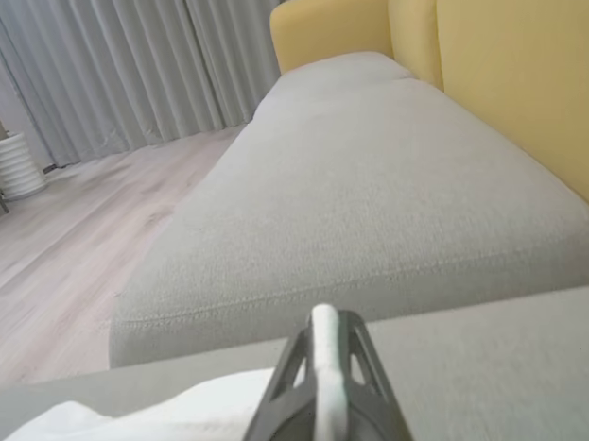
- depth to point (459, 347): 0.262 m
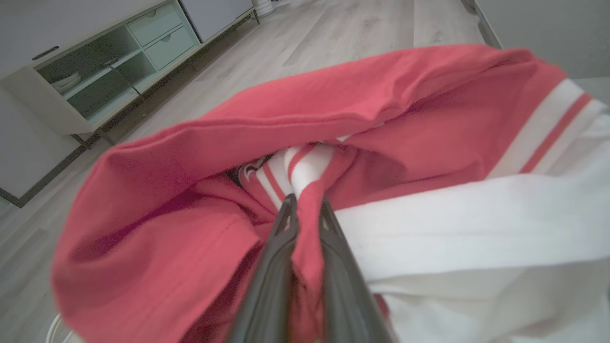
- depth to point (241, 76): 1.469 m
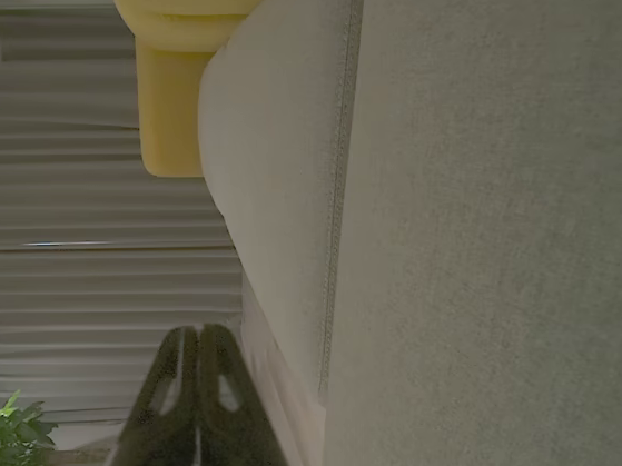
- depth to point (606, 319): 0.170 m
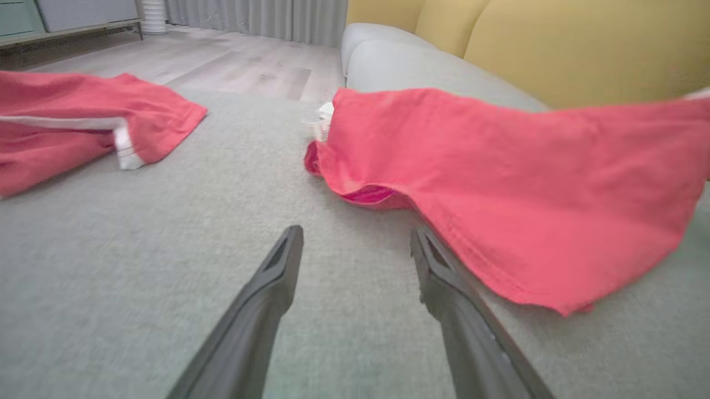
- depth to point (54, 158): 0.182 m
